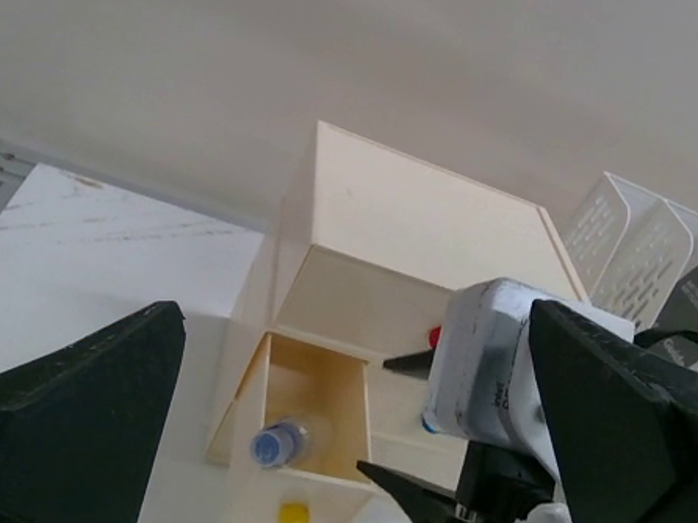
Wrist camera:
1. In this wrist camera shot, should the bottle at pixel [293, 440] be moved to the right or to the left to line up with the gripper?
right
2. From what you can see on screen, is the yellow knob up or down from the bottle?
down
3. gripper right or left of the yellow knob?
right
